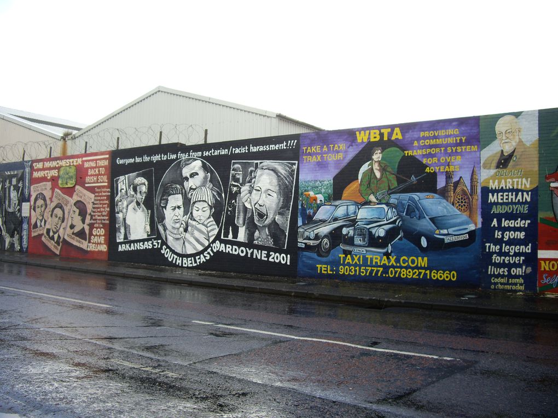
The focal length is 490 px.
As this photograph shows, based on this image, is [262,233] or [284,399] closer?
[284,399]

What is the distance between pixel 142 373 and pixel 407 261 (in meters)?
9.79

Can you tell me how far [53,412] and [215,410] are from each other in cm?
141

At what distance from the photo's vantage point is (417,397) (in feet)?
16.2

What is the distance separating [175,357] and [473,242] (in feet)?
30.9

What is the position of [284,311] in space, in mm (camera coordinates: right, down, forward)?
(111, 2182, 10555)

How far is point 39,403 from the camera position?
4512mm

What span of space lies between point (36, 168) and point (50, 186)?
150 cm

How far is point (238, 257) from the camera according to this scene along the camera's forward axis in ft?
56.8

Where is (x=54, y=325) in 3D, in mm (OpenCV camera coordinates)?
(-3677, 1908, 8102)

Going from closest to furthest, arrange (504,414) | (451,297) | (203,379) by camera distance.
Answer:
(504,414), (203,379), (451,297)

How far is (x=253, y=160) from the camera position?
56.6 feet

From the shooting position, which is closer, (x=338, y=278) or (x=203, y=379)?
(x=203, y=379)

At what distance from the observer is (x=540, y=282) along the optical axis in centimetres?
1224

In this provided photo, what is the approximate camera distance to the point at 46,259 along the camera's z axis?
2192 centimetres

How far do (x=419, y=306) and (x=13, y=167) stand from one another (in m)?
23.3

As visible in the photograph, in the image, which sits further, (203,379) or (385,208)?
(385,208)

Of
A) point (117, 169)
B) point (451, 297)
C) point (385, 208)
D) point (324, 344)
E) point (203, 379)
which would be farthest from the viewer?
point (117, 169)

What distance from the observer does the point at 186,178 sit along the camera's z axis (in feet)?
62.4

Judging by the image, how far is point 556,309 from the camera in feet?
33.6

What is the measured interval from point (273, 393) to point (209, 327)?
354 cm

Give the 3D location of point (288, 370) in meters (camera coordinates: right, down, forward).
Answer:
(0.11, 1.91, 5.84)

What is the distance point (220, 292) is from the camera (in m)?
13.6
